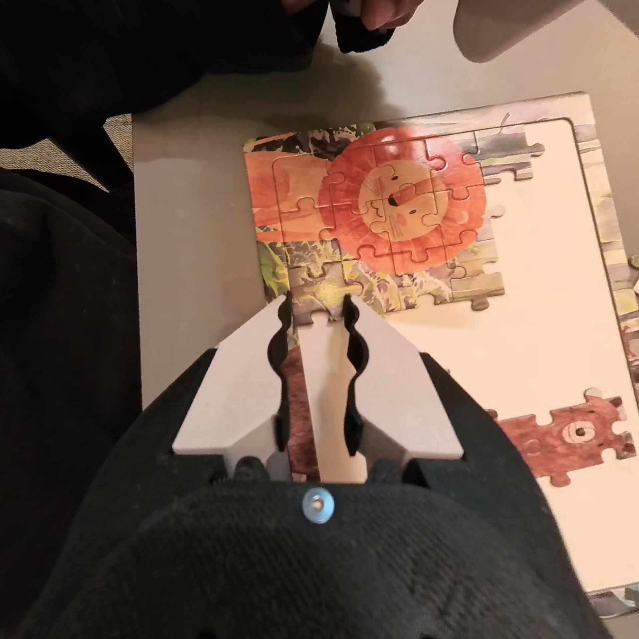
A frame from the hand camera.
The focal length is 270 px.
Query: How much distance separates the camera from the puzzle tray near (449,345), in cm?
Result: 15.8 centimetres.
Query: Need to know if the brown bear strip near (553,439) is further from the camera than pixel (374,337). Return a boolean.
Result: True
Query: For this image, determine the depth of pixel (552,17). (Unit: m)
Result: 0.085 metres.
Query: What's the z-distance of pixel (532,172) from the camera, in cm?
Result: 16.5 centimetres.
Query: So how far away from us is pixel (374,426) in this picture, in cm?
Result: 6.8 centimetres.
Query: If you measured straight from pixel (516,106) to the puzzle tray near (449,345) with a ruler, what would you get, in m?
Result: 0.156 metres.
